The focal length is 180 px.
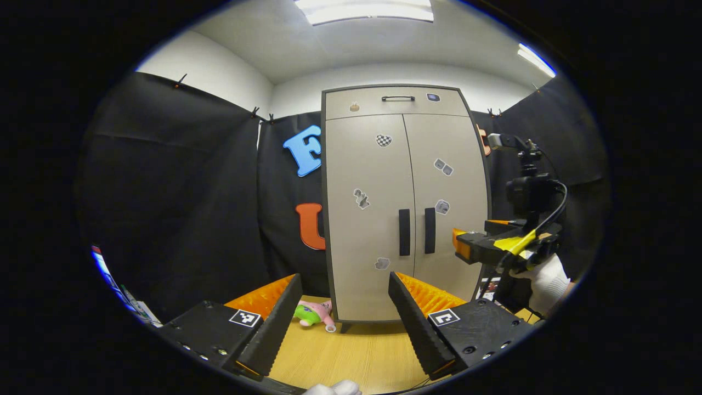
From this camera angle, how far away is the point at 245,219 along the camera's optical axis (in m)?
0.849

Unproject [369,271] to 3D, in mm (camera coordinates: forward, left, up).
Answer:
(470, -60, -239)

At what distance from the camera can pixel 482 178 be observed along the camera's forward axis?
1.389 feet

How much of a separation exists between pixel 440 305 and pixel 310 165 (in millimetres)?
952

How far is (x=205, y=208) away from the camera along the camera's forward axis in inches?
23.72

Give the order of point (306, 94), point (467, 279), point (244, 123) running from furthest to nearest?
point (306, 94)
point (244, 123)
point (467, 279)

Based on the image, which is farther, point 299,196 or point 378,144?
point 299,196

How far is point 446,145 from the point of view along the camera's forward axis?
0.450 m

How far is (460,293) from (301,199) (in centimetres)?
90.8

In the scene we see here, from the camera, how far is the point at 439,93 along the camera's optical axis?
17.76 inches

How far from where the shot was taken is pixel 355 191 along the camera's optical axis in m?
0.479

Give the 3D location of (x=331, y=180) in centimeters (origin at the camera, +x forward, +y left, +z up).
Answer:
(48.8, 4.9, 6.2)

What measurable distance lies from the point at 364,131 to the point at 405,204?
266mm

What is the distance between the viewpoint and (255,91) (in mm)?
1305

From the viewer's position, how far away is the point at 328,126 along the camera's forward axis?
1.628 feet

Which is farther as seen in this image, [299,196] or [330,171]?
[299,196]

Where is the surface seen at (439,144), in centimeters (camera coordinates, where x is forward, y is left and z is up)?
(45.2, -26.9, 18.6)

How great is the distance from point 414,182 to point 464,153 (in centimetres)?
20.7

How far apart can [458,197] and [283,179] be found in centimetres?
88.4

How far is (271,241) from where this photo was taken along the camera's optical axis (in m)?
0.961

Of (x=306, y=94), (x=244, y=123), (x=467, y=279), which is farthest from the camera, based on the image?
(x=306, y=94)

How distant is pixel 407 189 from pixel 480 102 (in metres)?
1.701

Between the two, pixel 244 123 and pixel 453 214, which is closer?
pixel 453 214
